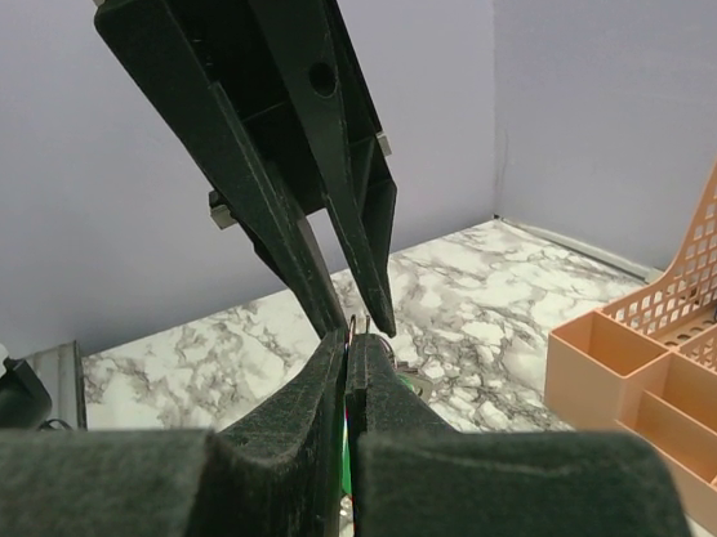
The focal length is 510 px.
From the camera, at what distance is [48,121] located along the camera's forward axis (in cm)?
60.4

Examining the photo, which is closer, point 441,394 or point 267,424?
point 267,424

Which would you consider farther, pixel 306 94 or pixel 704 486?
pixel 704 486

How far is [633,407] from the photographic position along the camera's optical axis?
0.423 meters

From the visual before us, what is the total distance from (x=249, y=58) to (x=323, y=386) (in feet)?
0.348

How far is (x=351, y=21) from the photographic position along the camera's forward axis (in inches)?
28.52

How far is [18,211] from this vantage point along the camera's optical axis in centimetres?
62.3

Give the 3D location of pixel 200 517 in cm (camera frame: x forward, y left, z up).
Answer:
(3.1, 1.0, -1.5)

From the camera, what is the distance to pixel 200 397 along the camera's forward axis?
1.884 feet

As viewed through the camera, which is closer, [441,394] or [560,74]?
[441,394]

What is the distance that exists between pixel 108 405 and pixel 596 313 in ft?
1.763

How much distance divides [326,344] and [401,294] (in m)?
0.605

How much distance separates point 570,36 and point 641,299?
41.4 cm

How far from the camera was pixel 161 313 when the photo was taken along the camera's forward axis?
0.749m

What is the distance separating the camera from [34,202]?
627 mm

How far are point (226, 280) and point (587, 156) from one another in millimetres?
576

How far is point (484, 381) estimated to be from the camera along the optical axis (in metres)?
0.544

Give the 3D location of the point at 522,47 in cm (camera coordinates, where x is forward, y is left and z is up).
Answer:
(79.7, -26.0, 35.0)

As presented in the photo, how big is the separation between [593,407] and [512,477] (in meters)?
0.467

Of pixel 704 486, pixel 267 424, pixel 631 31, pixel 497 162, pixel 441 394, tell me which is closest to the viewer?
pixel 267 424

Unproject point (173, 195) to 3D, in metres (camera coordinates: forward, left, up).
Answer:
(0.698, 0.251, 0.100)

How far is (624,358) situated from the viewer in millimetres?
468

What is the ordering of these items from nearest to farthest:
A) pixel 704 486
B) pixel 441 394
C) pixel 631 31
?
pixel 704 486 < pixel 441 394 < pixel 631 31
